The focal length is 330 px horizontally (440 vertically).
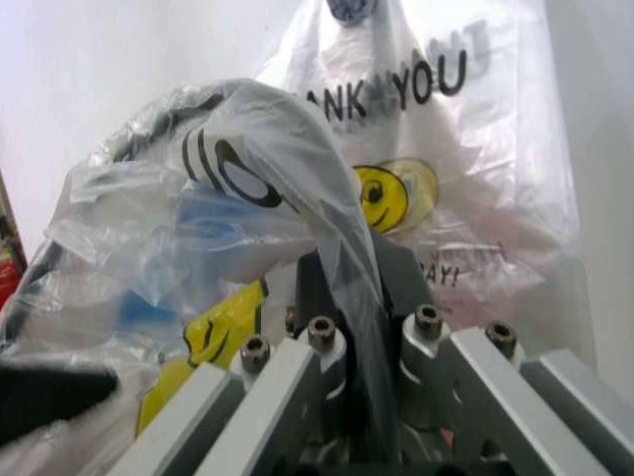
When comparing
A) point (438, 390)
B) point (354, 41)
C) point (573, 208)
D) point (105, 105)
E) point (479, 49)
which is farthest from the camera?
point (105, 105)

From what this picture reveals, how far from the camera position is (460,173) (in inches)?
11.67

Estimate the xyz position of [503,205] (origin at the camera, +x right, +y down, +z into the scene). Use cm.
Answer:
(15.2, -2.0, 27.1)

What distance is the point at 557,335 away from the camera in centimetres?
25.0

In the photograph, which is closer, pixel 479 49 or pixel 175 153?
pixel 175 153

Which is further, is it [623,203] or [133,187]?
[623,203]

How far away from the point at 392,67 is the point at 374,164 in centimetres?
7.5

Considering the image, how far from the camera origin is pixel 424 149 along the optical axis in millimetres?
322

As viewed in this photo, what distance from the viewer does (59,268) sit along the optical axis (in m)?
0.173

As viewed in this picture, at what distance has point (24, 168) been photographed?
628 millimetres

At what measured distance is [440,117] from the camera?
0.992 ft

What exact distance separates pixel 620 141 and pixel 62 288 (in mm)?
452

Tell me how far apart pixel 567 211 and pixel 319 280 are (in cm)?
22.7

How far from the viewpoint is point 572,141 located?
12.79 inches

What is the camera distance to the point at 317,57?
14.67 inches

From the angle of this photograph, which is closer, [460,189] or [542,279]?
[542,279]

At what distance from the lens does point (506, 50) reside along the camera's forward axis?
0.273 m

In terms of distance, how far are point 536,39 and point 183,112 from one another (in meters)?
0.274

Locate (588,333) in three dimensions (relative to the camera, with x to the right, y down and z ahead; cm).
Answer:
(19.6, 5.2, 23.8)

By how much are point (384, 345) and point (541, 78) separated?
252mm

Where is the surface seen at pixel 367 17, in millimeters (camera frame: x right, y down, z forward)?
(52, -169, 339)

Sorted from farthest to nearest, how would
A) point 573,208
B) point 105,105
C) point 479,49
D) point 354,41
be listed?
point 105,105
point 354,41
point 479,49
point 573,208

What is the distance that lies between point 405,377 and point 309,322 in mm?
29
